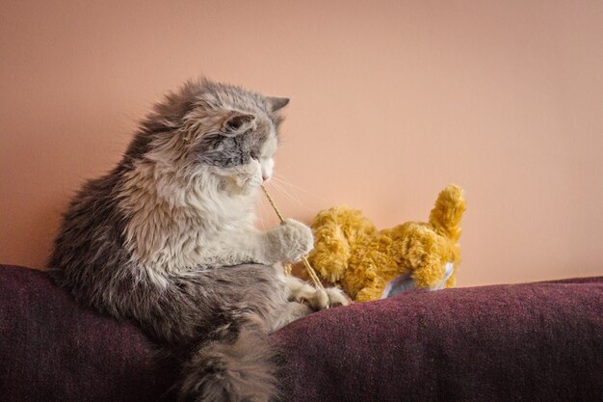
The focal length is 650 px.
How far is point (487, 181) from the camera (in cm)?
88.7
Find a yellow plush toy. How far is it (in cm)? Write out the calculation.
Position in the image: (389, 249)
Opposite edges: (308, 258), (457, 241)
Span in pixels = √((457 - 308)² + (258 - 241)²) = 150 px
Physical span ≈ 18.0 cm
Distance from the camera = focal length · physical span / span in pixels = 650 · 18.0 / 150 = 78.0 cm
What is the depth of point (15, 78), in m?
0.80
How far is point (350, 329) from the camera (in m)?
0.59
